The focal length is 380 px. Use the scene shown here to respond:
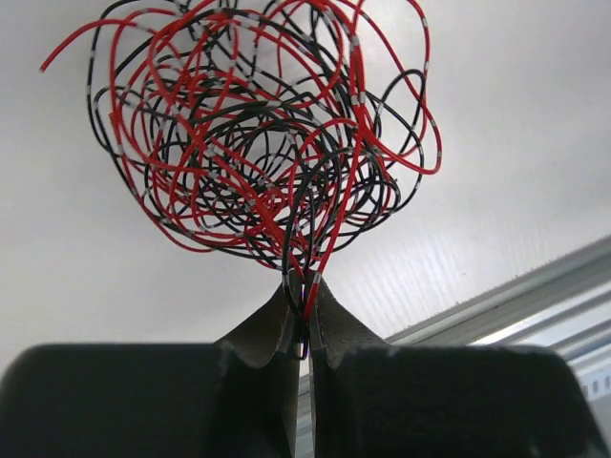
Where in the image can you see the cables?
(258,134)

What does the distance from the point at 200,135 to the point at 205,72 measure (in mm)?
32

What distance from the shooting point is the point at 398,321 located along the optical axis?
0.26m

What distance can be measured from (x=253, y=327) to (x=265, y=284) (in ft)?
0.50

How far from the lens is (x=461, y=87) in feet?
0.64

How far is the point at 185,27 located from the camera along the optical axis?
0.16 meters

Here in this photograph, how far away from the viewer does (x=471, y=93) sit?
0.646ft

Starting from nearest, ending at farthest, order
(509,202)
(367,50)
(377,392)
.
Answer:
(377,392)
(367,50)
(509,202)

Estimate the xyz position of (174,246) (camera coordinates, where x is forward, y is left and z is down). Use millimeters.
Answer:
(219, 74, 6)

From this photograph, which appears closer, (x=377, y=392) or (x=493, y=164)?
(x=377, y=392)

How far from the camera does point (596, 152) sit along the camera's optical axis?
0.721ft

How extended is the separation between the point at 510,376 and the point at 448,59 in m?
0.20

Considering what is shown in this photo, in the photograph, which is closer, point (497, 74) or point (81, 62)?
point (81, 62)

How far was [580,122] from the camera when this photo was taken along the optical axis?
210 mm

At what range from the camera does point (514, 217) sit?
0.23m

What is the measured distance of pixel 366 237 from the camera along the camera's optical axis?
0.23 metres

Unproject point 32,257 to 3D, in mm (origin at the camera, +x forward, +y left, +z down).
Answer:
(214, 154, 12)

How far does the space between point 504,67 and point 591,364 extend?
0.26 meters
